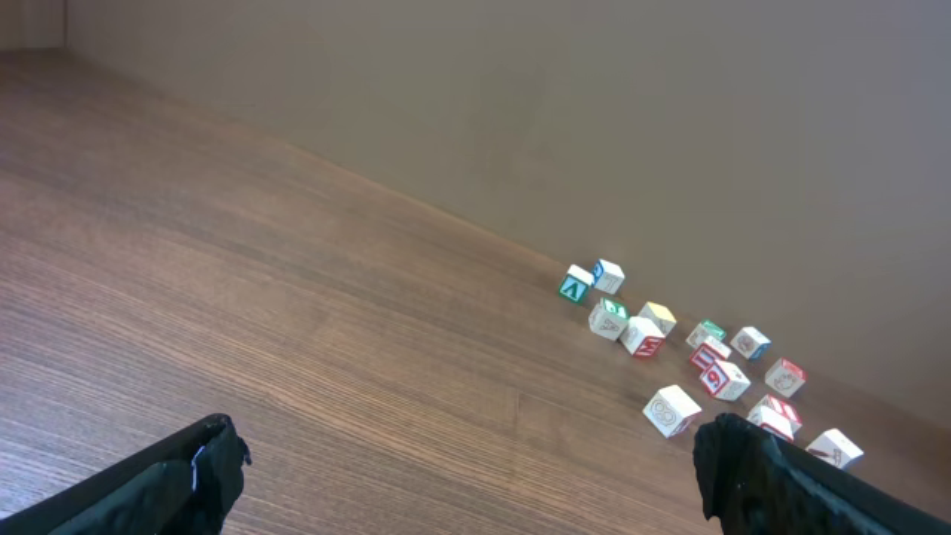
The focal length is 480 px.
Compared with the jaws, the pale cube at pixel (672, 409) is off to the right.
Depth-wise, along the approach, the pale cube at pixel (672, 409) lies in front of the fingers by ten inches.
